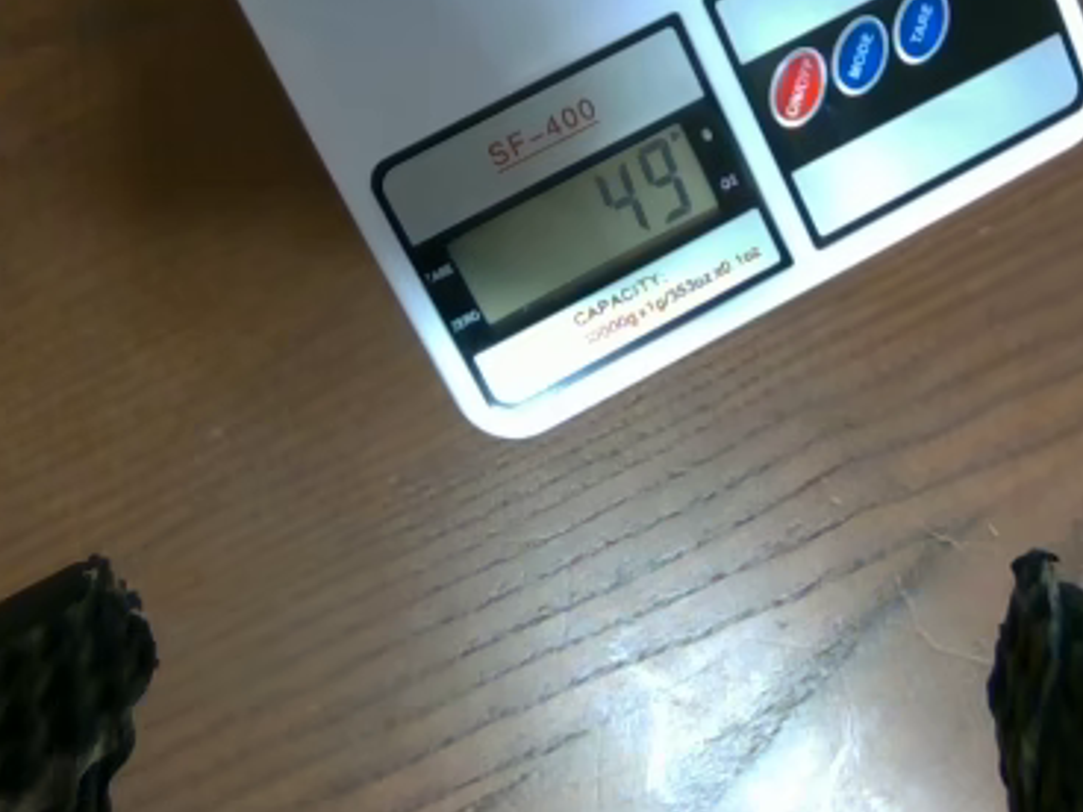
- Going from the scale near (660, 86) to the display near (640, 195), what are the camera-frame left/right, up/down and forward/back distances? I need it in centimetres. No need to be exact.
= left 0 / down 2 / forward 0
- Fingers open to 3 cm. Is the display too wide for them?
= no
